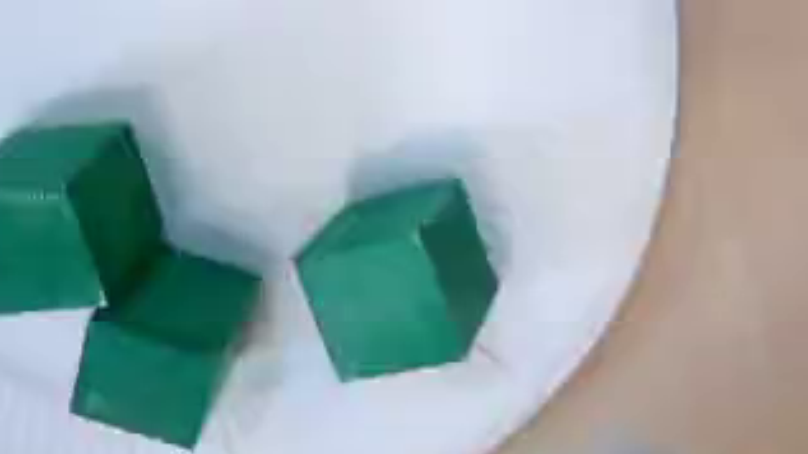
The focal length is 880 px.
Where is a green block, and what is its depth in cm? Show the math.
Position in the image: (398, 279)
Endpoints: (315, 314), (485, 254)
Span in the image = √((485 − 315)² + (314 − 254)²) = 180 px
True span ≈ 3.0 cm
Depth = focal length × true span / span in the image = 880 × 3.0 / 180 = 14.7 cm
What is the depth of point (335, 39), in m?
0.146
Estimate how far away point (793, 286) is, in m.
0.148
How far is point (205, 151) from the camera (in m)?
0.158
